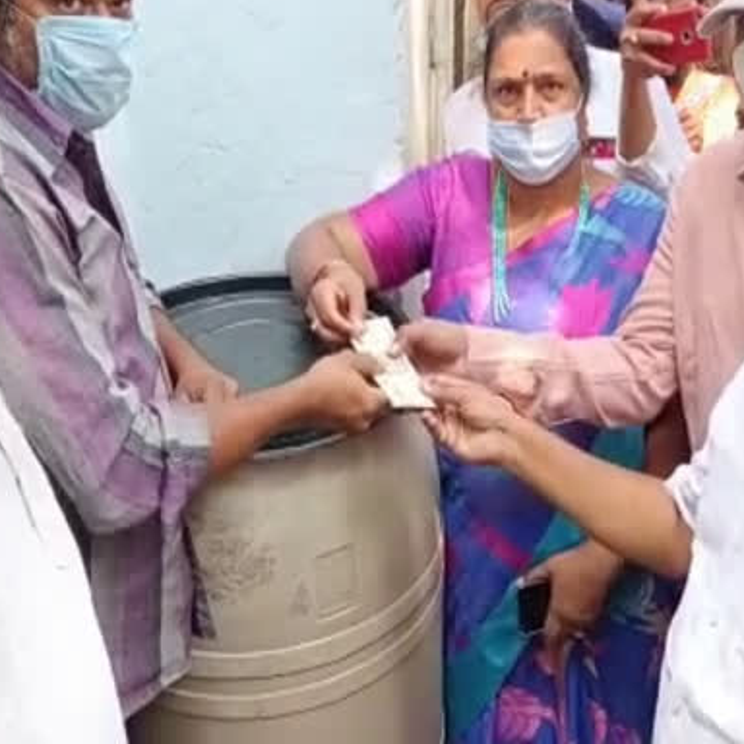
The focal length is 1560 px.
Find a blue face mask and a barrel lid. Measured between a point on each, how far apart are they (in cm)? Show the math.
Blue face mask: at (84, 66), depth ≈ 167.8 cm
Barrel lid: at (252, 334), depth ≈ 201.9 cm
Offset in the image plane ≈ 33.6 cm
Depth offset = 201.9 − 167.8 = 34.1 cm
Total distance = √(offset in the image plane² + depth offset²) = √(33.6² + 34.1²) = 47.9 cm
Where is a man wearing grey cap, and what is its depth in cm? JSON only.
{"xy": [719, 214], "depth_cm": 189.3}
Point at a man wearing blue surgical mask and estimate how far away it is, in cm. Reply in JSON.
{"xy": [86, 264], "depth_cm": 162.5}
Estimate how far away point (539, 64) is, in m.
2.162
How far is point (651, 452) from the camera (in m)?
2.035
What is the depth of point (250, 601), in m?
1.728
